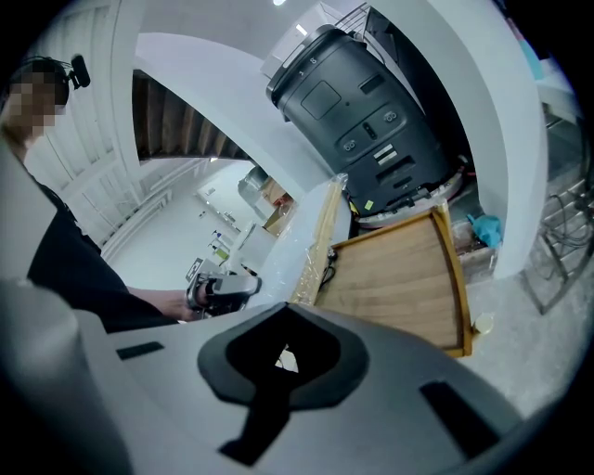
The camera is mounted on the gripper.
The distance from the camera to pixel (183,229) is 92.6 in.
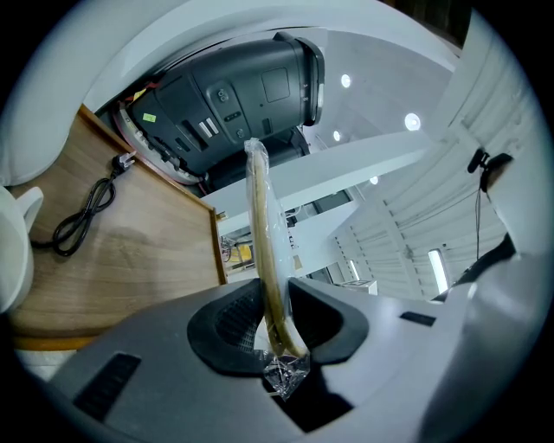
The distance from the camera to pixel (350,170) is 29.0 in.
